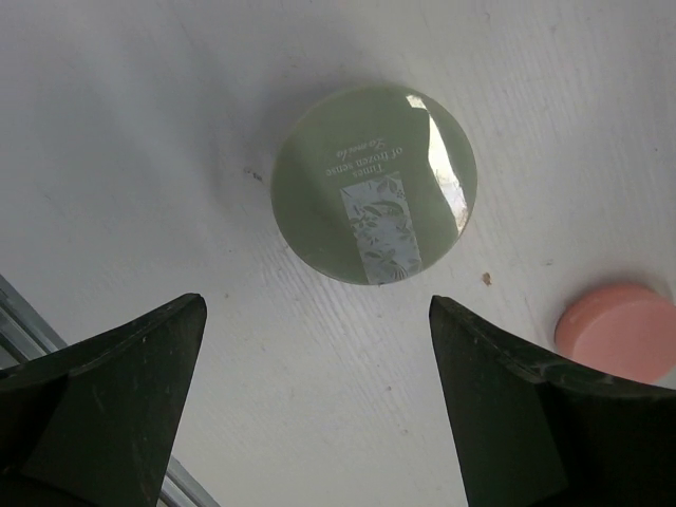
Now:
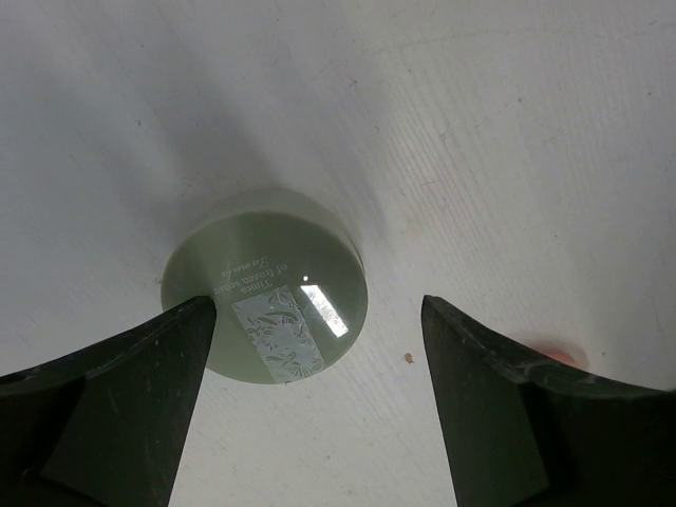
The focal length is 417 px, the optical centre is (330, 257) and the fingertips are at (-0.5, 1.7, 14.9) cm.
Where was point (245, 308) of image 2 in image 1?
[353, 195]
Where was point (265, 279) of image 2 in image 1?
[379, 163]
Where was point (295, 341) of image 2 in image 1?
[396, 237]
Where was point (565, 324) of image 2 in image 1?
[653, 254]
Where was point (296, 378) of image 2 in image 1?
[390, 280]
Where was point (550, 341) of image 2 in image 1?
[635, 272]
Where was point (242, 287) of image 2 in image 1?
[354, 171]
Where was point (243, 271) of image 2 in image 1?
[358, 152]
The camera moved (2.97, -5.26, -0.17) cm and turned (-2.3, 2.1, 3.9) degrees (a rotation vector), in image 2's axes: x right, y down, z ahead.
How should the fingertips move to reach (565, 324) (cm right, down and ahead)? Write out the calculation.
Same point in image 1: (653, 254)
Lens distortion: small
Without the rotation = (653, 254) rotated by (2.3, -2.1, -3.9) degrees = (628, 217)
Shift in y = 217 - 324 = -107 px
Pixels from centre = 217 - 257 = -40 px
Depth = (focal length × move down - pixels from centre × move ahead) / shift = (417 × (-5.26) - (-40) × (-0.17)) / (-107) = (-2193.42 - 6.8) / (-107) = -2200.22 / (-107) = 20.6 cm
Right of the camera ≈ 11.8 cm
Down from the camera ≈ 3.4 cm
Offset = (right, down, depth) - fingertips = (11.8, 3.4, 20.6) - (-0.5, 1.7, 14.9) = (12.3, 1.7, 5.7) cm
Between the fingers? no
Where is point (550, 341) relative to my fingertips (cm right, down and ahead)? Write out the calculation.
Same point in image 1: (635, 272)
Lens distortion: small
Without the rotation = (635, 272) rotated by (2.3, -2.1, -3.9) degrees = (612, 235)
Shift in y = 235 - 341 = -106 px
Pixels from centre = 235 - 257 = -22 px
Depth = (focal length × move down - pixels from centre × move ahead) / shift = (417 × (-5.26) - (-22) × (-0.17)) / (-106) = (-2193.42 - 3.74) / (-106) = -2197.16 / (-106) = 20.7 cm
Right of the camera ≈ 11.1 cm
Down from the camera ≈ 4.2 cm
Offset = (right, down, depth) - fingertips = (11.1, 4.2, 20.7) - (-0.5, 1.7, 14.9) = (11.6, 2.5, 5.8) cm
Between the fingers? no
